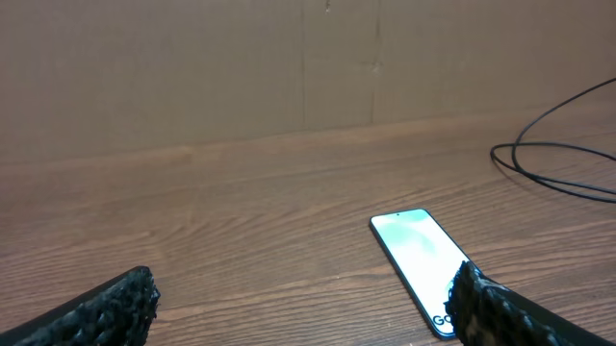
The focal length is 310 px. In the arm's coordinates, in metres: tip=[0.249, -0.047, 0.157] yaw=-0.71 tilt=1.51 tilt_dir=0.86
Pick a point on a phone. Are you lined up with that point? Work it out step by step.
Phone: at (426, 256)
Where the gripper would land if lowered straight down: below the image
Gap right in the image ≈ 0.120 m
Gap up in the image ≈ 0.170 m
Image right, in the arm's axes = (cos(yaw), sin(yaw)) = (cos(-0.71), sin(-0.71)) = (0.758, -0.652)
Image up, in the arm's axes = (-sin(yaw), cos(yaw)) = (0.652, 0.758)
Move = gap right × image right + gap up × image up = 0.120 × (0.758, -0.652) + 0.170 × (0.652, 0.758) = (0.202, 0.051) m
Target = tip + move = (0.249, -0.047) + (0.202, 0.051) = (0.451, 0.004) m
Distance to move = √(0.202² + 0.051²) = 0.208 m
Lined up (within 0.02 m)? 0.208 ≥ 0.02, so no
